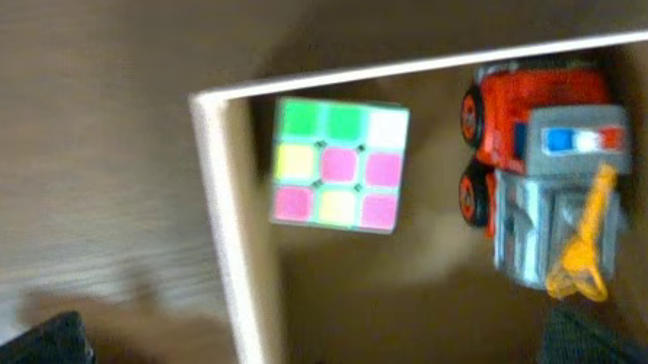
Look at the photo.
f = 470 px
the yellow toy at (x=573, y=277) left-right offset from the fingertips (inches; positive means right) = 4.3
required lateral move for the box at (x=388, y=332) = right
approach-axis distance from the fingertips to the box at (x=388, y=332) (inches) = 5.7
the yellow toy at (x=573, y=277) along-axis offset from the fingertips (inches) = 3.5
